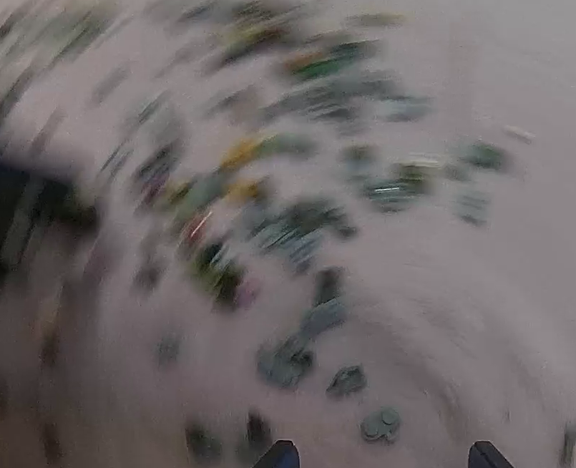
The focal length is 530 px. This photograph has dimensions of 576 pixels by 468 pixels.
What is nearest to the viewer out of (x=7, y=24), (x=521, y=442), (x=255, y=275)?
(x=521, y=442)

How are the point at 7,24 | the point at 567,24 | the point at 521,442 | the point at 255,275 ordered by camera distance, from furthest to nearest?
the point at 7,24, the point at 567,24, the point at 255,275, the point at 521,442

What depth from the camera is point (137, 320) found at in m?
0.217

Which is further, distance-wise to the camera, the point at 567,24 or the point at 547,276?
the point at 567,24

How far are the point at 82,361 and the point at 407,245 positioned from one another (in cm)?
14.6

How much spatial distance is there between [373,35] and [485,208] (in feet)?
0.413

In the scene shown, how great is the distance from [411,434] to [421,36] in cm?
21.4

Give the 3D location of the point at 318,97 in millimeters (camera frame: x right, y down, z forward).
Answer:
(13, -69, 265)

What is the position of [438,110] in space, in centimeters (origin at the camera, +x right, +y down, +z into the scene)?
(7.2, -6.3, 25.4)

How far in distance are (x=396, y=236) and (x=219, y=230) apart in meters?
0.076

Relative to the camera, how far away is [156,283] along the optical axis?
0.224 meters

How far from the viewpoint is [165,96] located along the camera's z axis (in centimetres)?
27.9

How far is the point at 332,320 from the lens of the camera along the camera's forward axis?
0.207 m

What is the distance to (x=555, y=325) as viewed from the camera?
0.637 ft

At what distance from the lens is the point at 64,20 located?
1.112 feet

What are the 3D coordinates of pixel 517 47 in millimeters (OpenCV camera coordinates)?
(125, -112, 275)

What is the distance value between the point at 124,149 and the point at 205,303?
101 millimetres

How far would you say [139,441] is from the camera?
192 millimetres

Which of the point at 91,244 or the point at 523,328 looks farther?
the point at 91,244

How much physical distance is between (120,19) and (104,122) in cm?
9.6

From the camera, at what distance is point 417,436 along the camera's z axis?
18.0 centimetres

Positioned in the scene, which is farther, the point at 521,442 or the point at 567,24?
the point at 567,24

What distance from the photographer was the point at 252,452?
0.185 metres
